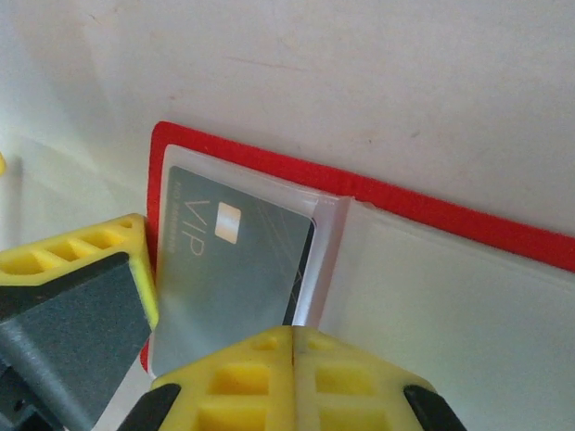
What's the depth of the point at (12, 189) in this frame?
19.4cm
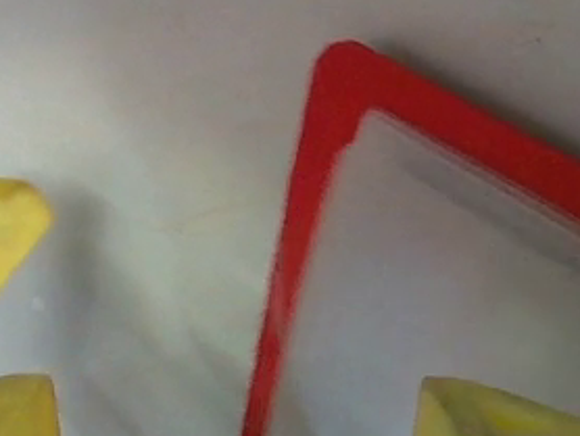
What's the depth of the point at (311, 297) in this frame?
15.0cm
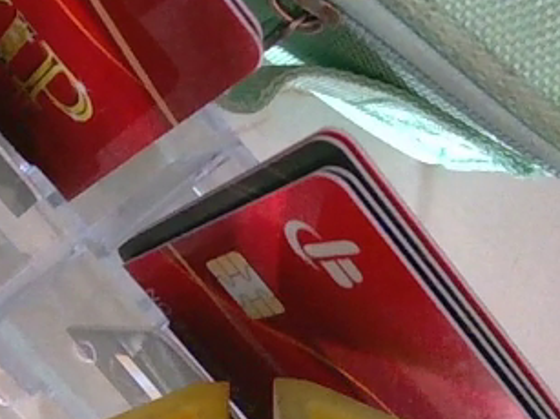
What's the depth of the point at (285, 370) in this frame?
9.7cm
